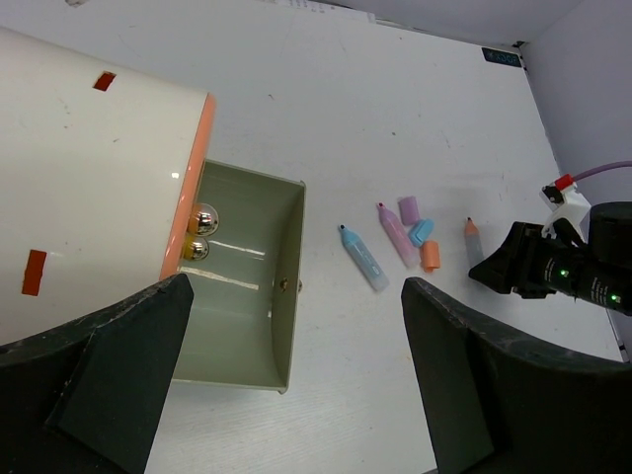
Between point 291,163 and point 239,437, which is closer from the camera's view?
point 239,437

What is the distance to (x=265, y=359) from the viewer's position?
16.09 inches

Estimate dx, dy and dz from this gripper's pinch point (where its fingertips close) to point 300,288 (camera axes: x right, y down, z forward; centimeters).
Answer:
(-0.4, 4.2, 32.2)

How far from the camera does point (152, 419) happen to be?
0.118 meters

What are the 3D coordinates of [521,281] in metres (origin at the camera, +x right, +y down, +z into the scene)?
(0.280, 0.054, 0.506)

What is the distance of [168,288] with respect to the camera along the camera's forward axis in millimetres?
130

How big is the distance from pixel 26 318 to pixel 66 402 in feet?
0.459

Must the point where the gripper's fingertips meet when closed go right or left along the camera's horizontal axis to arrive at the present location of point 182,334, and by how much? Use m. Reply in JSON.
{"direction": "left", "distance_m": 0.042}

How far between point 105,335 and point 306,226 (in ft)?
1.412

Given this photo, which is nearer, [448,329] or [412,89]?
[448,329]

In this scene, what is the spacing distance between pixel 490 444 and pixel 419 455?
0.487 m

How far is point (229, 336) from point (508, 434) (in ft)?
1.307

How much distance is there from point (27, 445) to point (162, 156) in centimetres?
16.4

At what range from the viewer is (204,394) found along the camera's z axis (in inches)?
16.33

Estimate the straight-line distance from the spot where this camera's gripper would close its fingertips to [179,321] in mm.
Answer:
44

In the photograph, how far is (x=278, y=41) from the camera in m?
0.585

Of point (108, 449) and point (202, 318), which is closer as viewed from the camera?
point (108, 449)

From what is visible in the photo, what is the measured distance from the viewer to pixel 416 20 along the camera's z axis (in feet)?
2.399

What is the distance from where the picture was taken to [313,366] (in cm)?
46.9

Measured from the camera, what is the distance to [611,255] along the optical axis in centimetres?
40.6

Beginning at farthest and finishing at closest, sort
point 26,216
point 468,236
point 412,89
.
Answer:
point 412,89 > point 468,236 > point 26,216

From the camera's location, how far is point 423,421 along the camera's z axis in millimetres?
505

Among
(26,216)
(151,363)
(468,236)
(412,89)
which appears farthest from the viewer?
(412,89)

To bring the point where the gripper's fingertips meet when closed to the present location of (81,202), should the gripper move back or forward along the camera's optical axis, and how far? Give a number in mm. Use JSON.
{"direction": "forward", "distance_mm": 39}

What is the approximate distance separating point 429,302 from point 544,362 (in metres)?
0.050

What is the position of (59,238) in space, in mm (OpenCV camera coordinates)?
(-119, -1, 184)

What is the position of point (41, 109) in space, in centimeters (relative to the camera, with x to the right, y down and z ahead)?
(-13.4, -6.6, 19.3)
